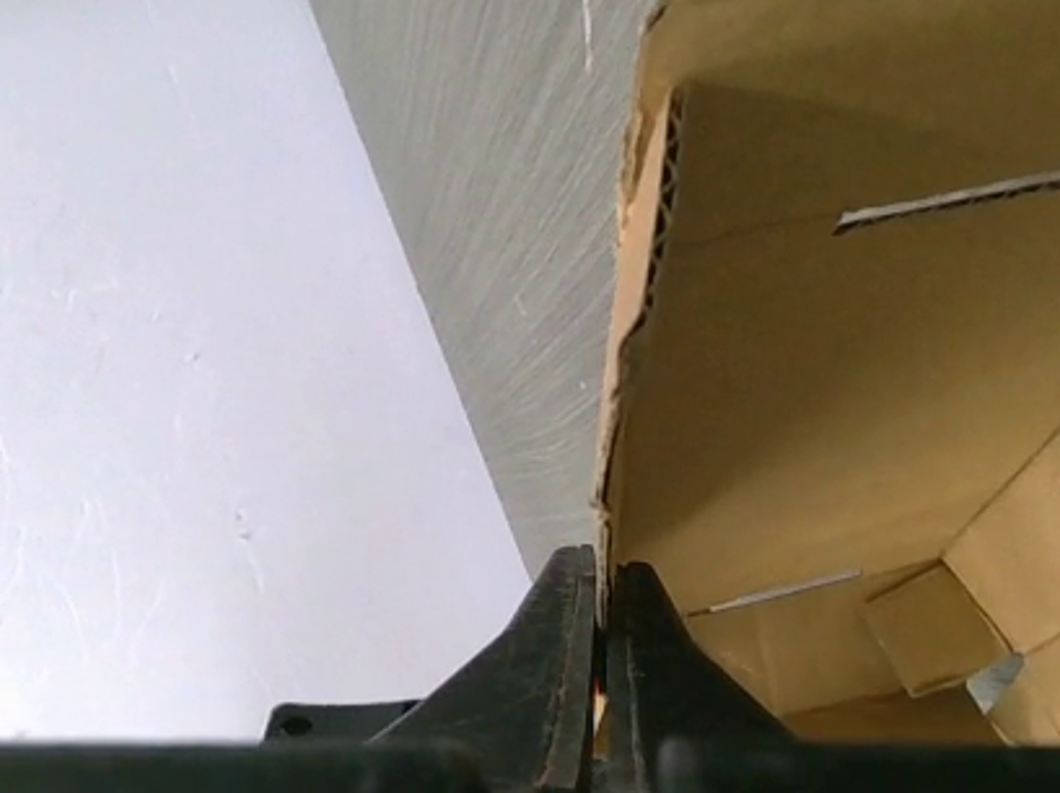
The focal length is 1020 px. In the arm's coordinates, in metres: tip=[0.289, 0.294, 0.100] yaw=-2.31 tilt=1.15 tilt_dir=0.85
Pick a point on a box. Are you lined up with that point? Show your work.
Box: pixel (1027, 338)
Where the gripper would land if it went straight down: (783, 514)
Offset right in the picture: about 0.007 m
Offset up in the picture: about 0.034 m
Picture right, in the arm's axes = (cos(yaw), sin(yaw)) = (cos(-2.31), sin(-2.31)) = (-0.674, -0.739)
Picture up, in the arm's axes = (-sin(yaw), cos(yaw)) = (0.739, -0.674)
Move = offset right * picture right + offset up * picture up = 0.007 * (-0.674, -0.739) + 0.034 * (0.739, -0.674) = (0.020, -0.028) m
Target = tip + move = (0.289, 0.294) + (0.020, -0.028) = (0.309, 0.266) m
Distance to move = sqrt(0.020^2 + (-0.028)^2) = 0.034 m
Lined up (within 0.02 m)? 0.034 >= 0.02, so no
